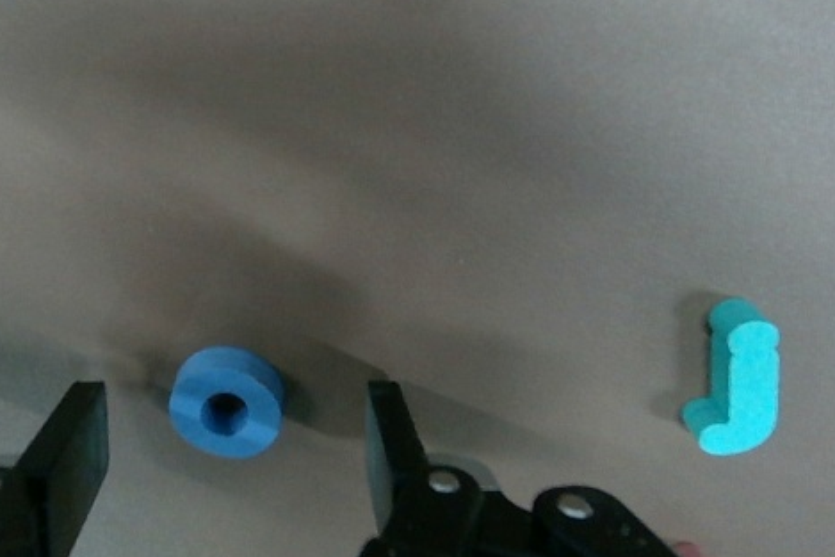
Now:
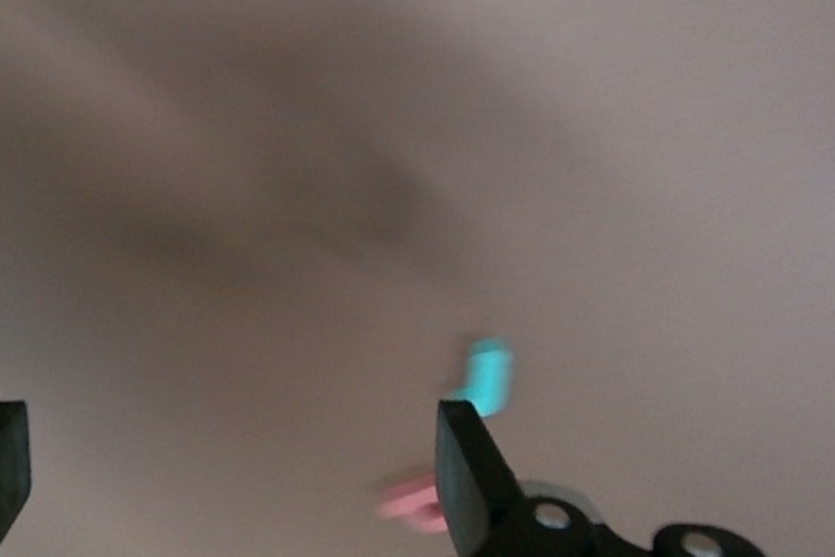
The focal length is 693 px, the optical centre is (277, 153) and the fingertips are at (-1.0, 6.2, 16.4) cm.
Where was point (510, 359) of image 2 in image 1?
[775, 335]
